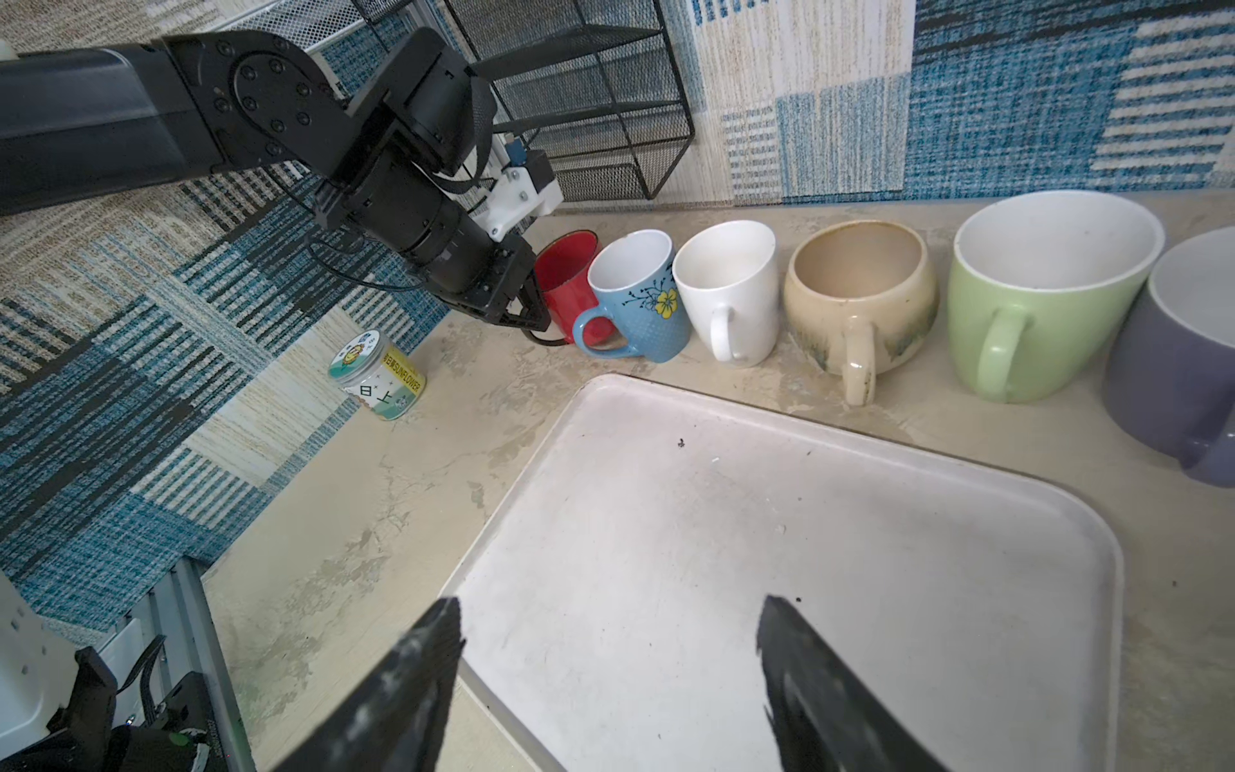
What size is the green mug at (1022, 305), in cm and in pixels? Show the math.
True size ≈ 12.6 cm
Endpoints: (974, 391), (1088, 191)
Apparent size = √((1088 − 974)² + (391 − 191)²) = 230 px
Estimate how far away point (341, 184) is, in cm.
28.0
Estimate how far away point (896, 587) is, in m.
0.254
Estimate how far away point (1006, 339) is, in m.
0.225
